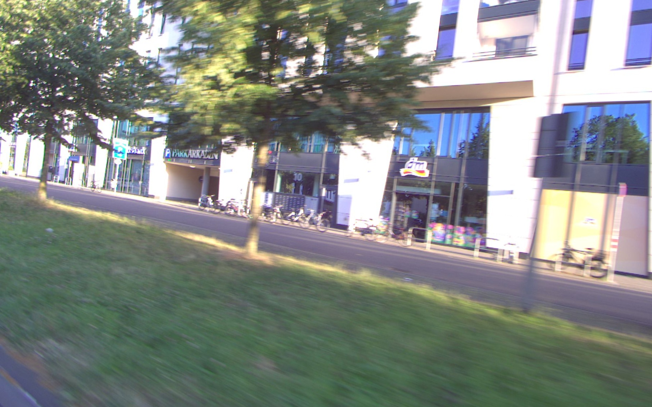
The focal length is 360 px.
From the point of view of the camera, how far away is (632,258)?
46.8 ft

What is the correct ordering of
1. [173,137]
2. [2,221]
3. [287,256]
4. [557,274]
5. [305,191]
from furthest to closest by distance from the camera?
[305,191]
[557,274]
[2,221]
[287,256]
[173,137]

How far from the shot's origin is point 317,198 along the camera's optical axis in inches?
882

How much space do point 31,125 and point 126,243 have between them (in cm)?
870

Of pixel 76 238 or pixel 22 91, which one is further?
pixel 22 91

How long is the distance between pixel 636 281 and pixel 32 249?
1798cm

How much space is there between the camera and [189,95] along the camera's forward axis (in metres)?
5.39

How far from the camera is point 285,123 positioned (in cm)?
743

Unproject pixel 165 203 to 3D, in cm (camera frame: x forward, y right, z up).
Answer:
(2727, -1228, 3)

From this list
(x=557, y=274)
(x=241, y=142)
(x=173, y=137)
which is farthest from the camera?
(x=557, y=274)

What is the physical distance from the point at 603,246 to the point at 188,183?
3155 centimetres

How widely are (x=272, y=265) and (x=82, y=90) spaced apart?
10.2 m

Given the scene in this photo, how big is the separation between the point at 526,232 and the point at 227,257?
14322 mm

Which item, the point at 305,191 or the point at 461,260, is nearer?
the point at 461,260

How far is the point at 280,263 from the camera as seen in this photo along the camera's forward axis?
7.27 metres

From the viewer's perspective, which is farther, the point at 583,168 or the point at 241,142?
the point at 583,168

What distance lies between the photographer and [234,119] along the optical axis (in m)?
6.29

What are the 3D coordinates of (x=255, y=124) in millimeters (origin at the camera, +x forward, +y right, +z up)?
(6772, -1330, 1439)

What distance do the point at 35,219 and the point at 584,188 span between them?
20.1 metres

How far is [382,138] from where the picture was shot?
6670mm

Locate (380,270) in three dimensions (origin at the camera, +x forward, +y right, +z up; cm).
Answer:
(890, 137, -164)

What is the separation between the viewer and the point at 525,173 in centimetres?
1633

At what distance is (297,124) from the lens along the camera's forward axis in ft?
22.4
